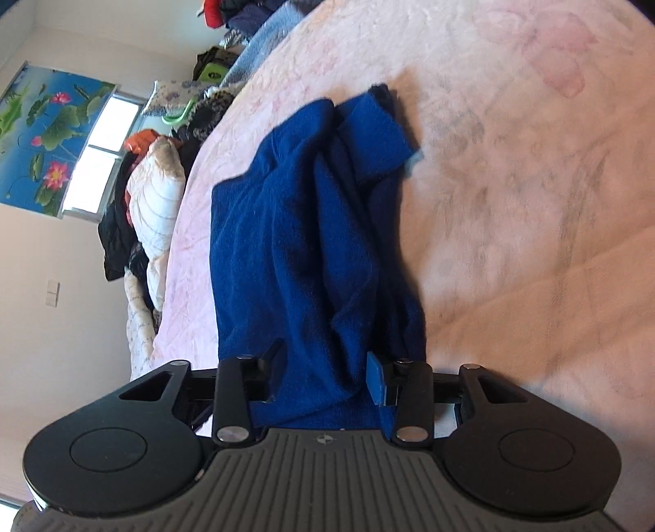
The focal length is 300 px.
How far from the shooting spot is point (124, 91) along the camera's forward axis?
5.925ft

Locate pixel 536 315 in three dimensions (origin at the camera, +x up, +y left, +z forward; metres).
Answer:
(-0.017, -0.083, 0.097)

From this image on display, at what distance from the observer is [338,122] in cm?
20.4

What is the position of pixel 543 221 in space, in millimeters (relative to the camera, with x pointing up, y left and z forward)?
(21, -90, 100)

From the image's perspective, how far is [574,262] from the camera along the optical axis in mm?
87

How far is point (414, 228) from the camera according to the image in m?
0.155

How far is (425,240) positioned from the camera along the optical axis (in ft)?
0.486

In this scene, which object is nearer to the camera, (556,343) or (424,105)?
(556,343)

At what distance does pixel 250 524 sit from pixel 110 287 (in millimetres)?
2316

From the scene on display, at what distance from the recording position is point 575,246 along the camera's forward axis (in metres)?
0.087

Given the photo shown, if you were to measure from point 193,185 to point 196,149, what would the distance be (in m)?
0.202

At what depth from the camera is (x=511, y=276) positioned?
4.29 inches

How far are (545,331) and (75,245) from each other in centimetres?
241.2

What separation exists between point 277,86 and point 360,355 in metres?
0.395

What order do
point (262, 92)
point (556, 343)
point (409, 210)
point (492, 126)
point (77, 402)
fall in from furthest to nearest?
point (77, 402), point (262, 92), point (409, 210), point (492, 126), point (556, 343)

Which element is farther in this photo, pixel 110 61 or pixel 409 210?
pixel 110 61

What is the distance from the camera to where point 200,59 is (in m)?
1.995

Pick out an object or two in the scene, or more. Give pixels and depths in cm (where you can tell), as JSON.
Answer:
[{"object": "garment", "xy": [311, 245], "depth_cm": 16.9}, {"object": "flowered blind", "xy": [53, 135]}]
